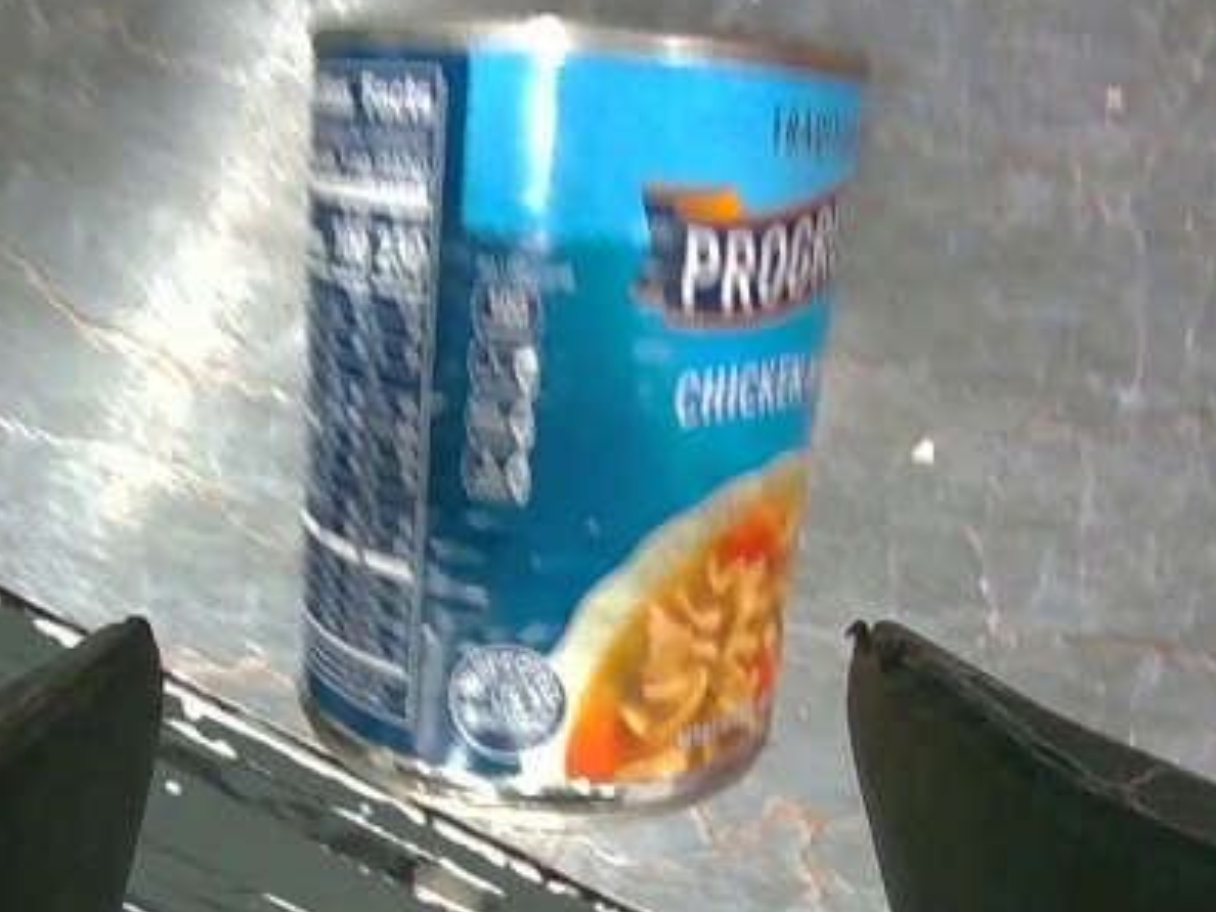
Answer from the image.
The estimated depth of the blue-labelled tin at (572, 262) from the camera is 15.3 cm.
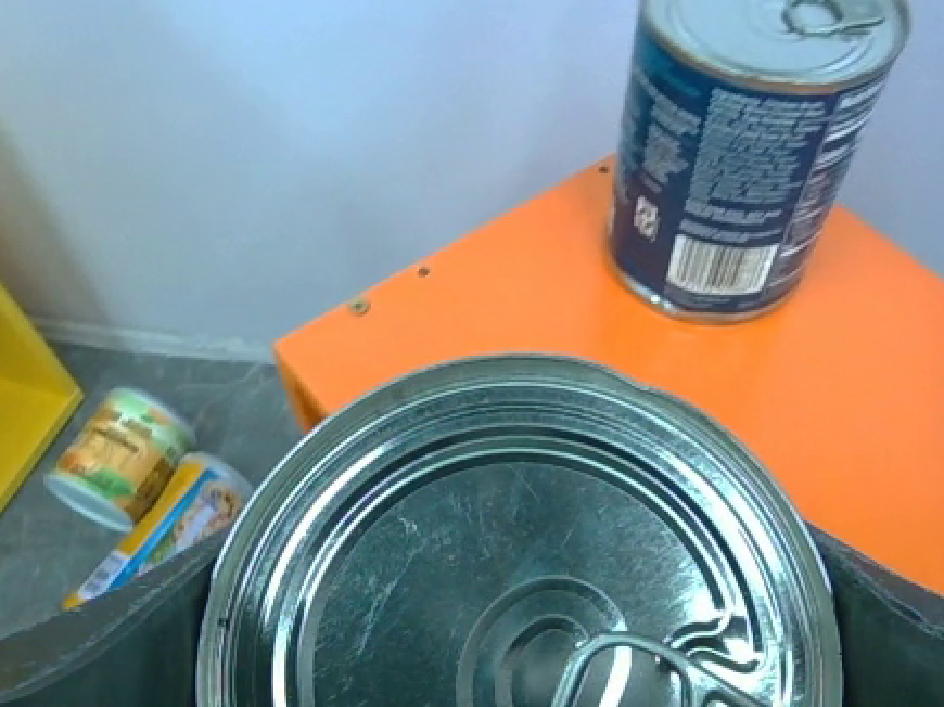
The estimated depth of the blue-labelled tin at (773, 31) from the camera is 26.8 cm.
